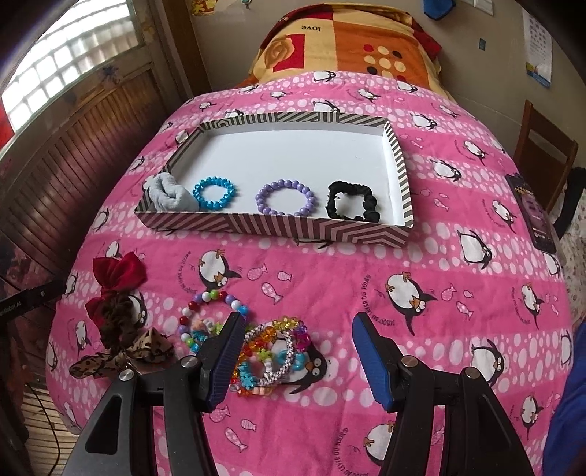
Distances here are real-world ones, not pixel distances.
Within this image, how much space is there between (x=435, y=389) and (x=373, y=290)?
0.135 metres

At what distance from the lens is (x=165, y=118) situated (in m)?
0.558

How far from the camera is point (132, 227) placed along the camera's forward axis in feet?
0.897

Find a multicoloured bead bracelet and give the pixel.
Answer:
(215,309)

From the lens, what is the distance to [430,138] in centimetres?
29.9

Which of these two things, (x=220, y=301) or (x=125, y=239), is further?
(x=125, y=239)

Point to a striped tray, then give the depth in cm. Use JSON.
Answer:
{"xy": [278, 229], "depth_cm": 21.8}

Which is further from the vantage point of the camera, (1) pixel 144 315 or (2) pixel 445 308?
(1) pixel 144 315

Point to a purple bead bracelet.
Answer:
(285, 197)

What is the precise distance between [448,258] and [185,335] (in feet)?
0.903

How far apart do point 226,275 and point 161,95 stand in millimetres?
720

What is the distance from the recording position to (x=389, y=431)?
13.1 centimetres

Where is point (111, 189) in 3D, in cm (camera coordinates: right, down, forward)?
(-49.4, -19.0, 43.9)

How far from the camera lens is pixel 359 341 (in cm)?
10.2

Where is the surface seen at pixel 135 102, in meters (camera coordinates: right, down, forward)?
(-0.464, -0.457, 0.411)

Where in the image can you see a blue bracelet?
(215, 193)

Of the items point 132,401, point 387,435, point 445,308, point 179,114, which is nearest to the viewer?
point 132,401

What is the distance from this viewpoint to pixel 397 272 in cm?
20.1

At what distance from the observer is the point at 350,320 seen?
7.23 inches

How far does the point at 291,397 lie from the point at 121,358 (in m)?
0.174

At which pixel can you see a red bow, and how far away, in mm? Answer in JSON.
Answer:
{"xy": [115, 280], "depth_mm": 211}

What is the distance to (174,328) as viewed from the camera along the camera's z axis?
0.634 ft

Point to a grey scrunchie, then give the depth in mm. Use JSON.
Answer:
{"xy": [170, 196], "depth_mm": 234}
